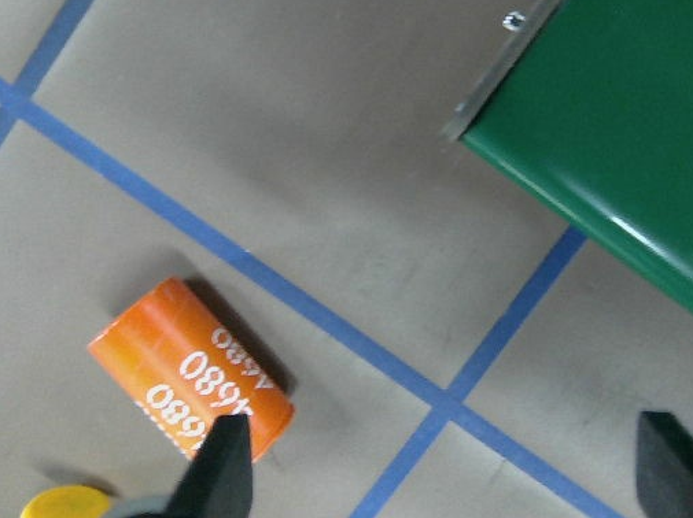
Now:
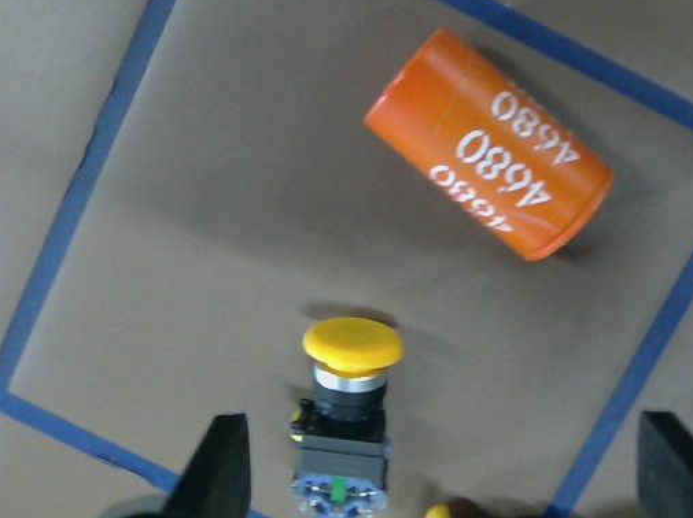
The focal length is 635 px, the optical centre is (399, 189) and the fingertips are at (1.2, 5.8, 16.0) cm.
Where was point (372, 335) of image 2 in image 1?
[85, 512]
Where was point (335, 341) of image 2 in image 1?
[47, 516]
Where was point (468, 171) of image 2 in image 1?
[156, 413]
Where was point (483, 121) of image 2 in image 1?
[169, 378]
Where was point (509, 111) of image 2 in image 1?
[196, 370]
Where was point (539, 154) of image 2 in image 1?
[215, 410]
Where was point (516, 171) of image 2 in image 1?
[192, 422]
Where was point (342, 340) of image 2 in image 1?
[54, 515]
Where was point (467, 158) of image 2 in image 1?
[155, 403]
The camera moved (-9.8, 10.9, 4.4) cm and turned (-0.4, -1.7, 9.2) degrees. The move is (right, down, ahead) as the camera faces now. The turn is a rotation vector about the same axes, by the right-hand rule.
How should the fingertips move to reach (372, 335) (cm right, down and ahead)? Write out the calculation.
In image 1: (85, 512)
Lens distortion: small
With the camera's turn undone = (85, 512) rotated by (0.4, 1.7, -9.2) degrees = (163, 546)
Shift in y = 546 - 335 = 211 px
Pixels from centre = 546 - 189 = 357 px
Depth = (focal length * move down - pixels from centre * move ahead) / shift = (635 * 10.9 - 357 * 4.4) / 211 = (6921.5 - 1570.8) / 211 = 5350.7 / 211 = 25.4 cm
Right of the camera = (x - centre x) * depth / focal length = (372 - 399) * 25.4 / 635 = -1.1 cm
Down from the camera = (y - centre y) * depth / focal length = (335 - 189) * 25.4 / 635 = 5.8 cm
Offset = (right, down, depth) - fingertips = (-1.1, 5.8, 25.4) - (1.2, 5.8, 16.0) = (-2.3, 0.0, 9.4) cm
Between the fingers? no
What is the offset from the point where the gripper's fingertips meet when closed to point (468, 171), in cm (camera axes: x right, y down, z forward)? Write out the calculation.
In image 1: (156, 413)
Lens distortion: small
With the camera's turn undone = (156, 413) rotated by (0.4, 1.7, -9.2) degrees = (216, 440)
Shift in y = 440 - 171 = 269 px
Pixels from centre = 440 - 189 = 251 px
Depth = (focal length * move down - pixels from centre * move ahead) / shift = (635 * 10.9 - 251 * 4.4) / 269 = (6921.5 - 1104.4) / 269 = 5817.1 / 269 = 21.6 cm
Right of the camera = (x - centre x) * depth / focal length = (468 - 399) * 21.6 / 635 = 2.3 cm
Down from the camera = (y - centre y) * depth / focal length = (171 - 189) * 21.6 / 635 = -0.6 cm
Offset = (right, down, depth) - fingertips = (2.3, -0.6, 21.6) - (1.2, 5.8, 16.0) = (1.1, -6.4, 5.6) cm
Between the fingers? no
